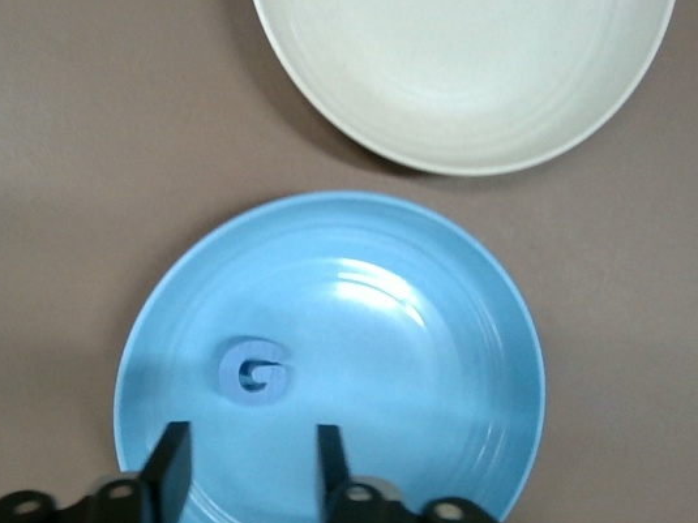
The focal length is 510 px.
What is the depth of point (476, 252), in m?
0.226
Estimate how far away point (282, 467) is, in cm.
24.4
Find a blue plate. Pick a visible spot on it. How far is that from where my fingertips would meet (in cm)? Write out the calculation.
Where the fingertips would meet: at (252, 466), depth ≈ 16.4 cm
Blue plate: at (349, 309), depth ≈ 24.1 cm
Ahead = object depth − fingertip depth = 24.1 − 16.4 = 7.7 cm
Right of the fingertips ≈ 4.1 cm
Down from the fingertips ≈ -4.6 cm
Straight-line distance = √(ahead² + right² + down²) = √(7.7² + 4.1² + (-4.6)²) = 9.9 cm
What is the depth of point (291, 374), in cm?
24.1
